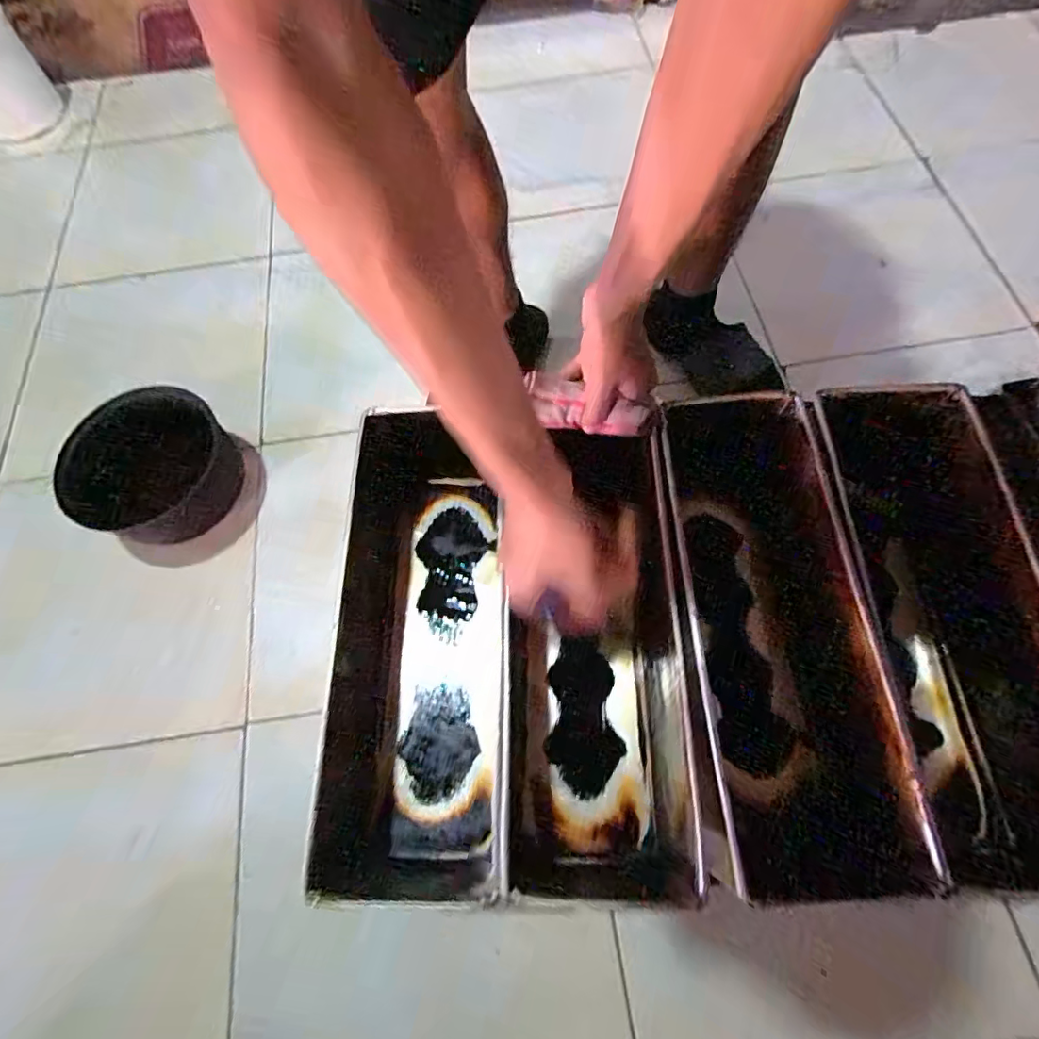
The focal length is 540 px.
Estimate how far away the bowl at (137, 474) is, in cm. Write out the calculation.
Endpoints: (53, 467), (245, 467)
Real size ~ 25.8 cm
Size in pixels = 245 - 53 = 192 px
Distance = focal length * real size / size in pixels = 540 * 25.8 / 192 = 72.6 cm
